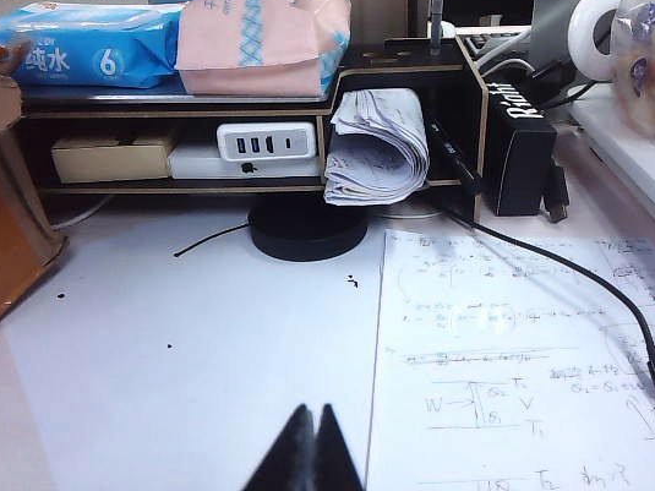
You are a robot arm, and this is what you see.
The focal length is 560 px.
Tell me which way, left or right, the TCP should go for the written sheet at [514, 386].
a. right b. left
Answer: a
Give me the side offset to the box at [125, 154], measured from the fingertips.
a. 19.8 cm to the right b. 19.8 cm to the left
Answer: b
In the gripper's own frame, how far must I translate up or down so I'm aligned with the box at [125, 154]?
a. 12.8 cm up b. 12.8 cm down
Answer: b
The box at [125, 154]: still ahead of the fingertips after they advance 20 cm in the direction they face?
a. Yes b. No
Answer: a
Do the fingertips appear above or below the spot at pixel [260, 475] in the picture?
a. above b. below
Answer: a
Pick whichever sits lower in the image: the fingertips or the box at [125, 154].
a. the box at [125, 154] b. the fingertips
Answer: b
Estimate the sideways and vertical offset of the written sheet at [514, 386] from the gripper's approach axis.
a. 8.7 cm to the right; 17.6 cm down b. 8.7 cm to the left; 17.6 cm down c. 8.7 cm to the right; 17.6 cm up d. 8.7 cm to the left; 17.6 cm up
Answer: a
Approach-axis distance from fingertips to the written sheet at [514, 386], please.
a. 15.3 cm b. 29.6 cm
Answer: a
